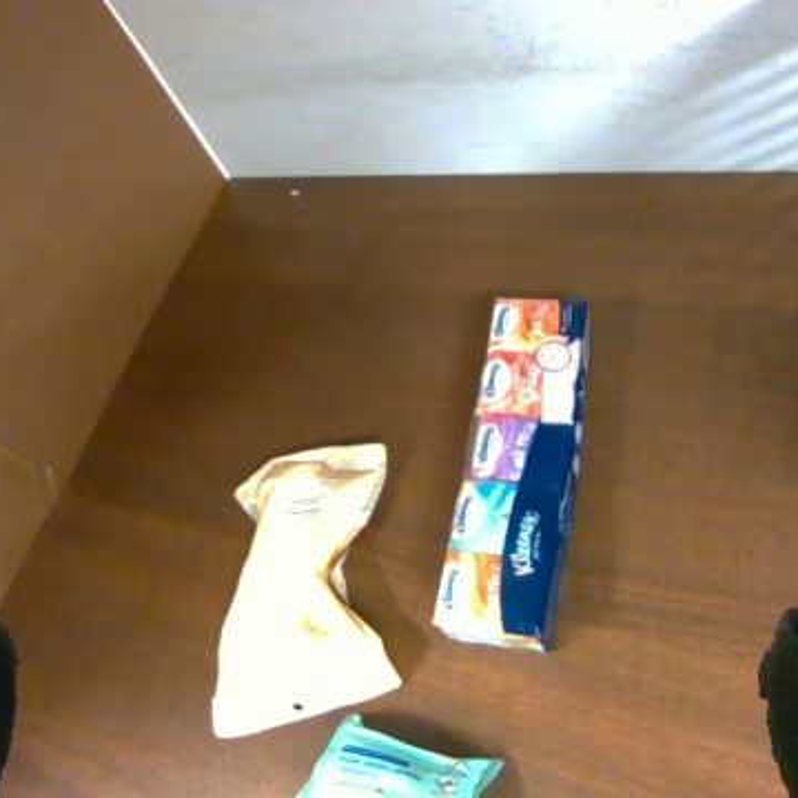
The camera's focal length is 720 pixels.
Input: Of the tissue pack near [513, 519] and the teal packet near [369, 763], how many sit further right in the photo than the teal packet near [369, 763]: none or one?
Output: one
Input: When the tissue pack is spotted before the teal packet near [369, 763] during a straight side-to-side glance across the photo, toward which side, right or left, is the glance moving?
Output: left
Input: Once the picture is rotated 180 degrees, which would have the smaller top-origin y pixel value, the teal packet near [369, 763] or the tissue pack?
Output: the teal packet
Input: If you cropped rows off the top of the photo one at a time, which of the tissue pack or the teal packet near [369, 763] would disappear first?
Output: the tissue pack
